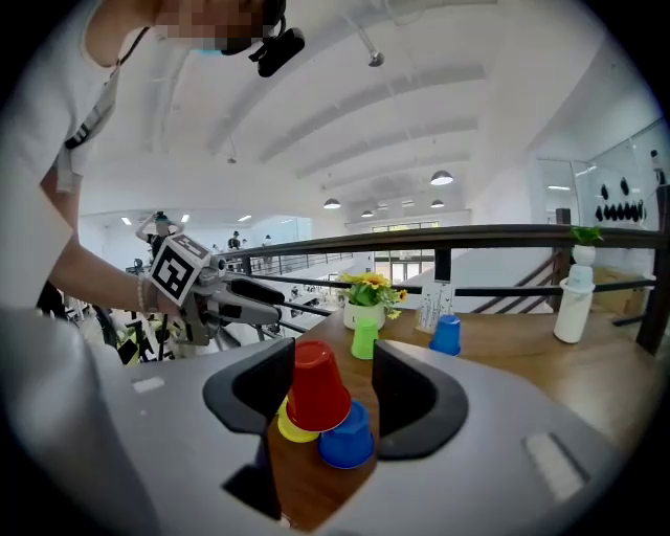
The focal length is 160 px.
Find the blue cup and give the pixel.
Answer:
(348, 437)

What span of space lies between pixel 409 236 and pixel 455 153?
16.005 feet

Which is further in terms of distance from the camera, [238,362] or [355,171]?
[355,171]

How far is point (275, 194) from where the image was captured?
176.56 inches

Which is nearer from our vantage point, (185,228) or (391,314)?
(391,314)

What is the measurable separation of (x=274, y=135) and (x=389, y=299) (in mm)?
4153

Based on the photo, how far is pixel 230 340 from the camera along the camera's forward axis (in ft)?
5.19

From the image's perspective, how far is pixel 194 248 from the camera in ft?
0.59

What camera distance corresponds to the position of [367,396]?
0.719 ft

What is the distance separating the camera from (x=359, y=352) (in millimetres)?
324

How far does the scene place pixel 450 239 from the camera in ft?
1.55

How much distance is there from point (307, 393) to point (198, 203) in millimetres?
4716

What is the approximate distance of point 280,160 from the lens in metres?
3.85

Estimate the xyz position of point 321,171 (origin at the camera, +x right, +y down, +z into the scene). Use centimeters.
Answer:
(-30.4, -280.1, 444.5)

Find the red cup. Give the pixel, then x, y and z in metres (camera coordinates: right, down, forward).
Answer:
(317,386), at (-0.013, 0.110, 0.119)

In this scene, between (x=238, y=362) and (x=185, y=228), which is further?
(x=185, y=228)

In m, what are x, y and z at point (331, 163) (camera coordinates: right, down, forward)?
(-0.014, -2.808, 4.070)

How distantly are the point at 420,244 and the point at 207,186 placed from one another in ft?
15.23

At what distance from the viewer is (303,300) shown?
4.91 metres

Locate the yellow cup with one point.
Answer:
(290, 424)
